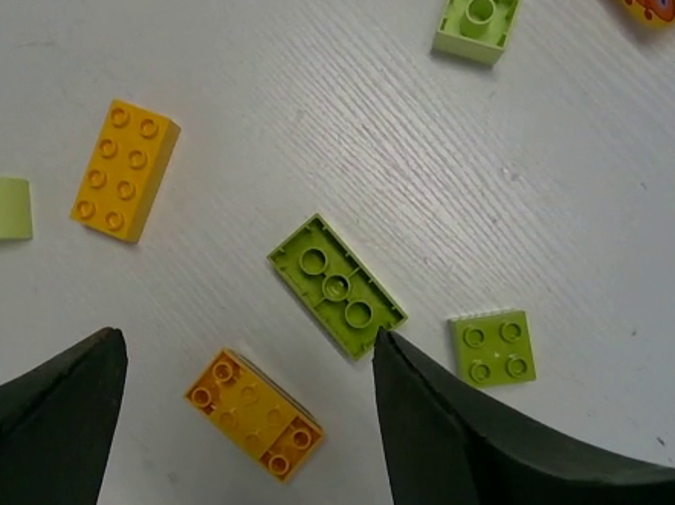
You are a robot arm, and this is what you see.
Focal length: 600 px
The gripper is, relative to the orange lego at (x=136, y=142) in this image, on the right.
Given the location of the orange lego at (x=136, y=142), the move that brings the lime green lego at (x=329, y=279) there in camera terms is 9.3 cm to the left, 6.7 cm up and 0.9 cm forward.
